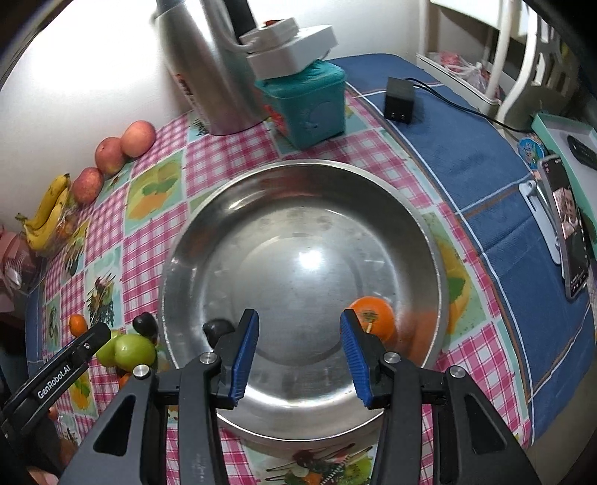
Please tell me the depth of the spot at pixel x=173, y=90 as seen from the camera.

Roughly 11.8 inches.

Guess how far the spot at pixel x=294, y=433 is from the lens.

Roughly 4.9 inches.

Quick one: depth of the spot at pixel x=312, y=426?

Roughly 5.1 inches.

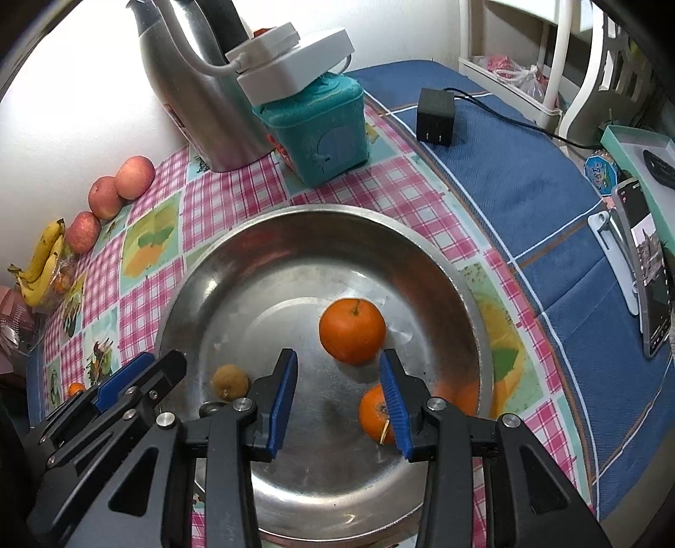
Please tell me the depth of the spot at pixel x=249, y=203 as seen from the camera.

Roughly 9.4 inches.

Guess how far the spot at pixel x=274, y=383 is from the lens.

Roughly 3.6 inches.

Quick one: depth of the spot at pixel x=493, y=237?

Roughly 7.0 inches.

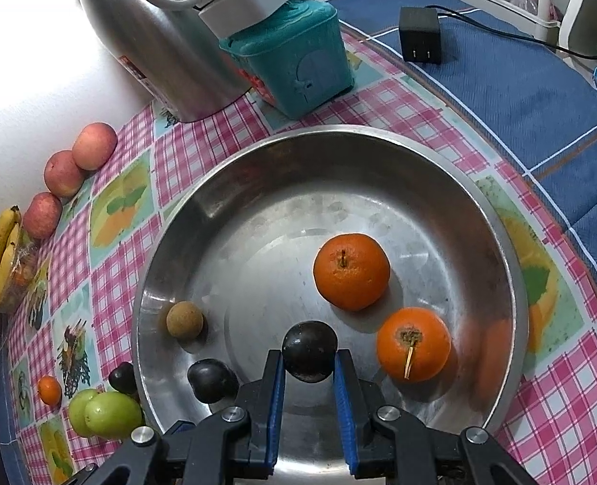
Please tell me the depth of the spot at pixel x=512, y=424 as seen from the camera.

Roughly 3.9 inches.

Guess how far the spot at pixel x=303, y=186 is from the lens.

Roughly 7.8 inches.

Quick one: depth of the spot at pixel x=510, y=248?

Roughly 4.4 inches.

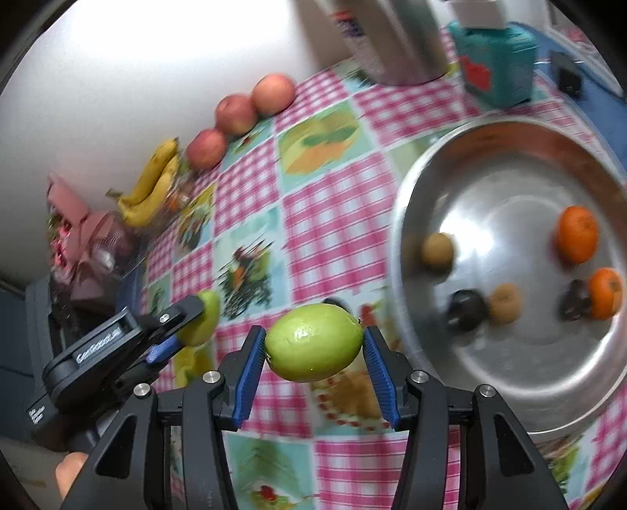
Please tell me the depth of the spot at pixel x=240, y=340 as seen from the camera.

Roughly 9.5 inches.

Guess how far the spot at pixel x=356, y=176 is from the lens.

Roughly 8.5 inches.

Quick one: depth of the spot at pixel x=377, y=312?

Roughly 6.9 inches.

